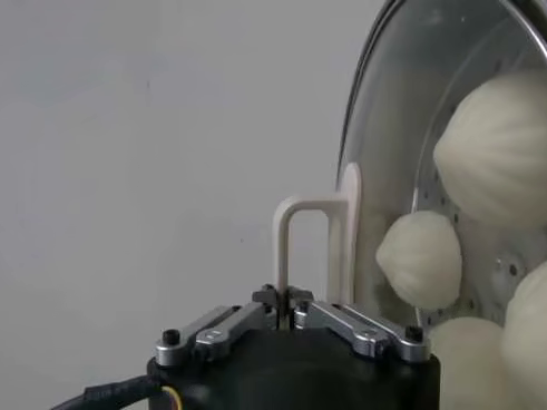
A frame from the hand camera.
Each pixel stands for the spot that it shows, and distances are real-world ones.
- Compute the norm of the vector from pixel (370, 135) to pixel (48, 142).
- 46.5 cm.
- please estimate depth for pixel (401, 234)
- 28.2 cm.
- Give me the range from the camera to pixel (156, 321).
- 57.1 cm.
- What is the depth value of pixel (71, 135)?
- 52.3 cm.
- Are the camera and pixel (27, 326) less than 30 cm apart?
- No.
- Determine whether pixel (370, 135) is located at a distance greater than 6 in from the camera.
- Yes.
